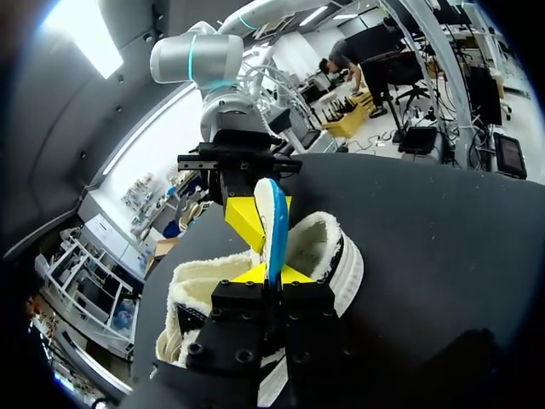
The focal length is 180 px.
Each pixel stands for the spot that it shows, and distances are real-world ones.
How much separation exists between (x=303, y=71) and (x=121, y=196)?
6513mm

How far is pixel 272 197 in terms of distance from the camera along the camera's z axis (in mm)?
103

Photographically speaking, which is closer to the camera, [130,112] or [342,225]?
[342,225]

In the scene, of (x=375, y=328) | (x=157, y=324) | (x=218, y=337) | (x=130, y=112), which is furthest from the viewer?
(x=130, y=112)

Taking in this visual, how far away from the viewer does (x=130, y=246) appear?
310.3 cm

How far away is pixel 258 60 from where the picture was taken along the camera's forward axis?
3.442ft

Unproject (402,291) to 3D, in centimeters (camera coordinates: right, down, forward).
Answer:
(9.6, 6.9, 9.7)

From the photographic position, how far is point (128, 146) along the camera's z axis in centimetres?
327.3

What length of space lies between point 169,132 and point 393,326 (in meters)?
4.833

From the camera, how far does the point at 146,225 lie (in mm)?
3569

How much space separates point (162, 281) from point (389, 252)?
53.8 centimetres

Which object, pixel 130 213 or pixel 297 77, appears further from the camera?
pixel 297 77

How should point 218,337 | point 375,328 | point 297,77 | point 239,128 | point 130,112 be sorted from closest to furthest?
point 218,337 → point 375,328 → point 239,128 → point 130,112 → point 297,77

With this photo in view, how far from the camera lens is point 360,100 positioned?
2.011m

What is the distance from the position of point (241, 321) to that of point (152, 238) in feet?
11.838

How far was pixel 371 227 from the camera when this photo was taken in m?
0.160

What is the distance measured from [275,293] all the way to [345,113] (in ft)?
7.555

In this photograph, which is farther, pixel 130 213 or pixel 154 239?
pixel 130 213

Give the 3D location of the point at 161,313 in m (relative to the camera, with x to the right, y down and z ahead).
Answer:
(-0.250, 0.254, 0.281)

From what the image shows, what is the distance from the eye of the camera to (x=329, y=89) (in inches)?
194.01

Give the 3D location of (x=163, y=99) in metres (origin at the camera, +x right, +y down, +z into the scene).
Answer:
(-2.667, -2.415, 3.222)

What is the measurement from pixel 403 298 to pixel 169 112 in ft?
16.201

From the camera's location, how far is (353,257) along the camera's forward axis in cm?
10.8
